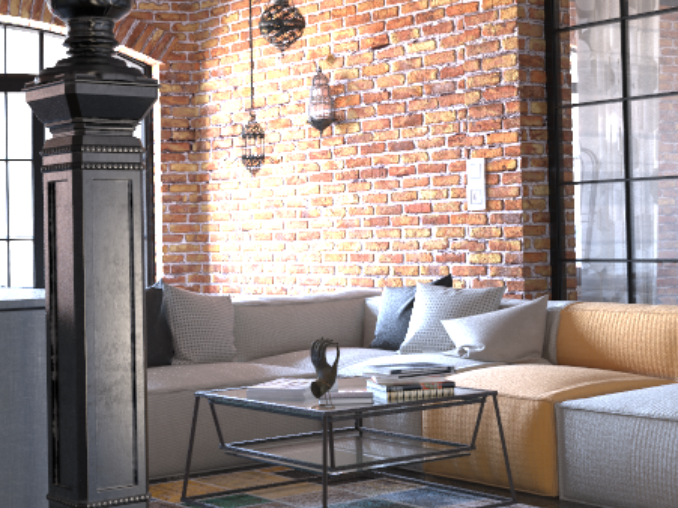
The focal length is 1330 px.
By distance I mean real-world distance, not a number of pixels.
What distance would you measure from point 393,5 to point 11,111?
39756mm

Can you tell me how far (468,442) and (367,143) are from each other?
104 inches

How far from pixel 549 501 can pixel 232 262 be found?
13.2 ft

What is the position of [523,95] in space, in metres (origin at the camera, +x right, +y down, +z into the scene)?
(0.90, -0.77, 6.46)

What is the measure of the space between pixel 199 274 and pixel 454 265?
2453 mm

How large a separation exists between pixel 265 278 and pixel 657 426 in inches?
159

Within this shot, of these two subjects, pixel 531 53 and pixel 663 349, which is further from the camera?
pixel 531 53

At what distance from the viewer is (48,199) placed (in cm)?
257

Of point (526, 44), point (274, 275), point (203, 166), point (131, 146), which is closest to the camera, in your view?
point (131, 146)

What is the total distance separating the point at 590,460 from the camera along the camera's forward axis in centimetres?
466

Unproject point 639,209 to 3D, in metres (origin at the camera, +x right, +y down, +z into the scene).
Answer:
(1.38, -0.21, 6.14)

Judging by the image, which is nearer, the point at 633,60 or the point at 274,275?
the point at 633,60

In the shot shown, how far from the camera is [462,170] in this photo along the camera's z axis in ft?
22.2

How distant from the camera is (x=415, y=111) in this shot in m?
7.05

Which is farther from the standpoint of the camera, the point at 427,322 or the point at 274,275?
the point at 274,275

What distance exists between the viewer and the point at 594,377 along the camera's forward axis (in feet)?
16.8

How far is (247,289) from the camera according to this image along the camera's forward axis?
8.33 meters

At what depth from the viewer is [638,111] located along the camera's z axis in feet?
20.1

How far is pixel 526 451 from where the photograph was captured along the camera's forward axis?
16.0 ft

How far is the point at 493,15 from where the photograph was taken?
21.5 ft

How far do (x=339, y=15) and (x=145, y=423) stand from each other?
207 inches

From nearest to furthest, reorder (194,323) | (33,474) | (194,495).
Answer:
(33,474), (194,495), (194,323)

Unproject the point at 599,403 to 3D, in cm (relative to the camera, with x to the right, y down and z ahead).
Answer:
(91, 52, 470)
